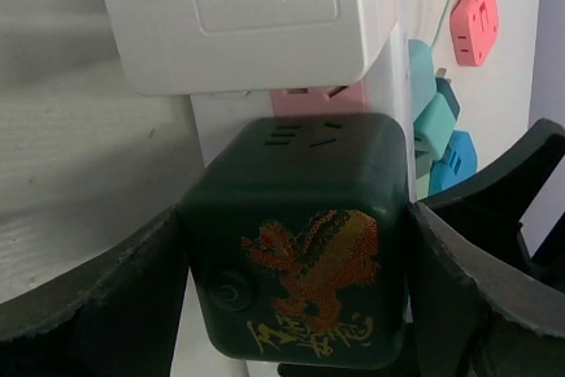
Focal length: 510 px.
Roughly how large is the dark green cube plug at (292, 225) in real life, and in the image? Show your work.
Real span ≈ 6.7 cm
Edges: (292, 120), (292, 362)
Span in the image = 362 - 120 = 242 px
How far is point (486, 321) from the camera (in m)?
0.076
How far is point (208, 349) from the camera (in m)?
0.221
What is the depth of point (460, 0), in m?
0.408
